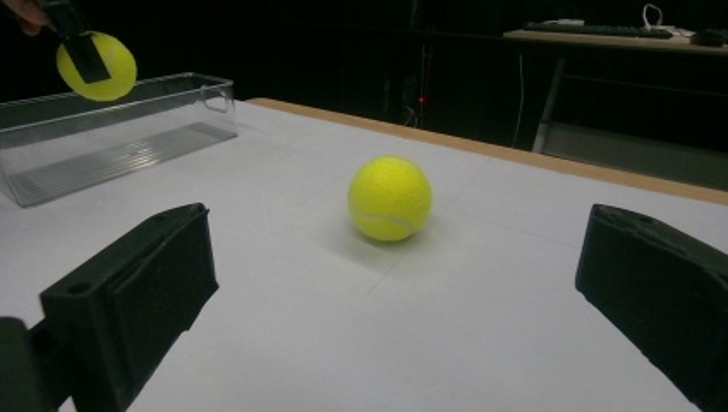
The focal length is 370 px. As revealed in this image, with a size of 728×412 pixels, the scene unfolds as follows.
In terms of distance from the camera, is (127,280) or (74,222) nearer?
(127,280)

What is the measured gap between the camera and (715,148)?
135.5 centimetres

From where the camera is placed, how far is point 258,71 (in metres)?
1.25

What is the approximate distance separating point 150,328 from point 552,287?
25.8cm

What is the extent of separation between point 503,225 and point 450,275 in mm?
90

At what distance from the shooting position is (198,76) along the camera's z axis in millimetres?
514

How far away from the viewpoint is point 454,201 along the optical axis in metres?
0.36

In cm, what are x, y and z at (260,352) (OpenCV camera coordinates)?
(-5.7, 8.2, 20.7)

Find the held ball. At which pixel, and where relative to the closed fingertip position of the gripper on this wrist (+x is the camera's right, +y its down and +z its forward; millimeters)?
(119, 72), offset (-254, -140, 259)

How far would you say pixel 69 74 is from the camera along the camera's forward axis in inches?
14.08

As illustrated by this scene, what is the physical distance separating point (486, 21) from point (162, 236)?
5.772 ft

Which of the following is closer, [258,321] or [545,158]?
[258,321]

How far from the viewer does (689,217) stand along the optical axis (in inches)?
13.68

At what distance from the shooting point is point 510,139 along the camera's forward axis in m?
1.67

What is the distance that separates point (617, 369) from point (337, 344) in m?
0.15

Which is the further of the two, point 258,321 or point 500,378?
point 258,321

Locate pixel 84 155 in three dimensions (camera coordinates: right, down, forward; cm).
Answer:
(-27.4, -5.0, 36.4)

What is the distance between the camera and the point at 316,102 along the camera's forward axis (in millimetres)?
1551
